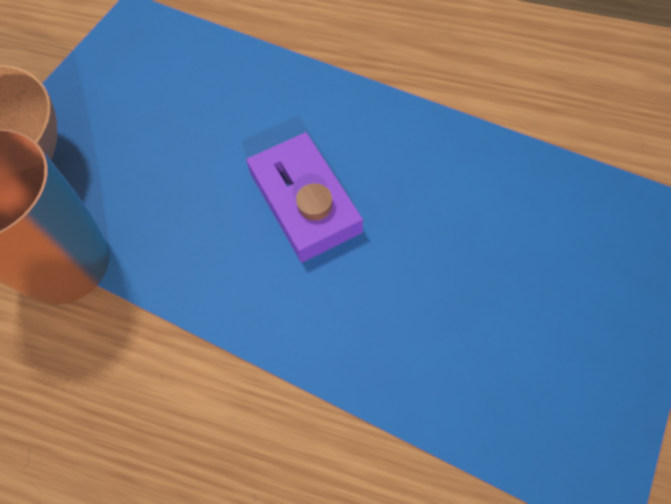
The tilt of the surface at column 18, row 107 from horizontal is 57 degrees.
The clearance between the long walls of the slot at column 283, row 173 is 0.6 cm.
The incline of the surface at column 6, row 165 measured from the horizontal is 89 degrees.
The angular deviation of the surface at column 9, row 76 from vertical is 10 degrees.
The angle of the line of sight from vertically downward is 26 degrees.
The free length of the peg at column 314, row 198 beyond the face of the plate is 0.9 cm.
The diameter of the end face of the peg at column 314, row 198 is 2.5 cm.
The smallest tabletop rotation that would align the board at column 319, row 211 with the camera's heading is 25 degrees.
